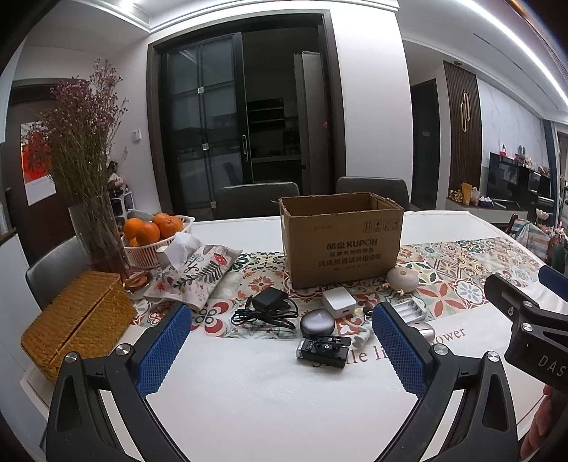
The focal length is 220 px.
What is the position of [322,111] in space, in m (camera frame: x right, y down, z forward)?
(0.333, -1.059, 1.531)

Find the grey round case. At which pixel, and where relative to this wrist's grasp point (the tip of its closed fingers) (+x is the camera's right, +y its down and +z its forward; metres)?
(317, 322), offset (0.054, 0.086, 0.179)

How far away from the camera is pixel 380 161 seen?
147.9 centimetres

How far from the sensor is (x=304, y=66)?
136.9cm

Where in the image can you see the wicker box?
[78,320]

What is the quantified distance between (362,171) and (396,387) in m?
1.569

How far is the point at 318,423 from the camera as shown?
0.186 metres

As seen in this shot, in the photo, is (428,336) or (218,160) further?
(218,160)

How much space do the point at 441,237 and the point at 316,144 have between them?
1.367 metres

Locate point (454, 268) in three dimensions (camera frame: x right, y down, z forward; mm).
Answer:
(432, 67, 418)

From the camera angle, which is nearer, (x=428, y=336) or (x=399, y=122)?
(x=428, y=336)

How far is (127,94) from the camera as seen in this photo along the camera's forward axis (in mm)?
1234

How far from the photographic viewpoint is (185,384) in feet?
0.779

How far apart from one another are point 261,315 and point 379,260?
25.5 centimetres

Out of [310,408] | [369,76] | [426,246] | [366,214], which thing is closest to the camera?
[310,408]

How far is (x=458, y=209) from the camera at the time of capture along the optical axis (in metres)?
2.014

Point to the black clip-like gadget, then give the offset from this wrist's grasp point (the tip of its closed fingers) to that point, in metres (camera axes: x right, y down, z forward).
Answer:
(323, 352), offset (0.056, 0.111, 0.129)

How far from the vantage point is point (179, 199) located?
178.9 cm

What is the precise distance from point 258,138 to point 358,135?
0.853m

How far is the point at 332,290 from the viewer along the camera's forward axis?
38.0 cm

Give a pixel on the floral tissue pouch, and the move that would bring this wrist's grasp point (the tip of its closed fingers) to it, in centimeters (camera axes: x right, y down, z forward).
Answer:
[194, 274], offset (-16.8, 2.8, 26.3)
